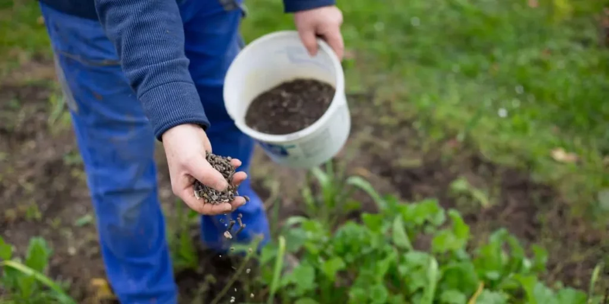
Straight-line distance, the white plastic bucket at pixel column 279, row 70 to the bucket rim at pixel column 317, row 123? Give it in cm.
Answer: Around 20.4 centimeters, point to point.
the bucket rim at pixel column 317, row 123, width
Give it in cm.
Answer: About 18.4 centimeters across.
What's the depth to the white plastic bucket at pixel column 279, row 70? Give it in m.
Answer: It's 1.430 meters away.
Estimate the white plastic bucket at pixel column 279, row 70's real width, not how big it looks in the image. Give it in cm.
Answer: About 19.3 centimeters across.
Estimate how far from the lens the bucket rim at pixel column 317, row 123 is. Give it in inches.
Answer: Around 49.7 inches.
